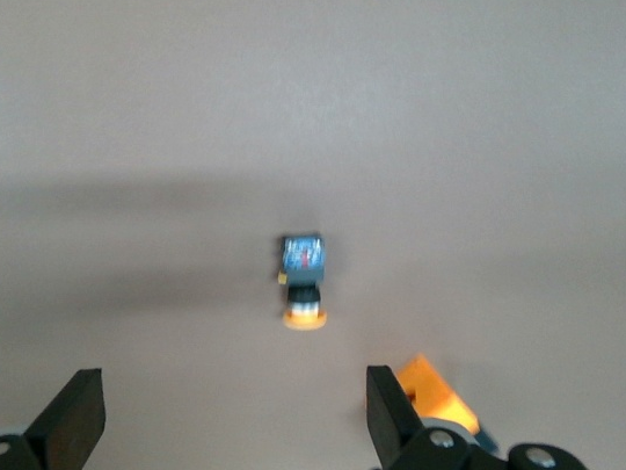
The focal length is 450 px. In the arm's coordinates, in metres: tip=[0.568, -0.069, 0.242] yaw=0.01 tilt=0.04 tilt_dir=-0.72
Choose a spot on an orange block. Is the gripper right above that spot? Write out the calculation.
Orange block: at (432, 398)
Spot straight below the gripper: (242, 241)
Offset right in the picture ≈ 0.158 m
Offset up in the picture ≈ -0.127 m
Picture right, in the arm's axes = (cos(yaw), sin(yaw)) = (cos(0.01), sin(0.01)) = (1.000, 0.010)
Picture up, in the arm's axes = (-sin(yaw), cos(yaw)) = (-0.010, 1.000)
Move = offset right * picture right + offset up * picture up = 0.158 * (1.000, 0.010) + (-0.127) * (-0.010, 1.000) = (0.159, -0.125) m
Target = tip + move = (0.568, -0.069) + (0.159, -0.125) = (0.727, -0.194) m
Length of the move = sqrt(0.159^2 + (-0.125)^2) = 0.202 m
Lined up (within 0.02 m)? 0.202 >= 0.02, so no
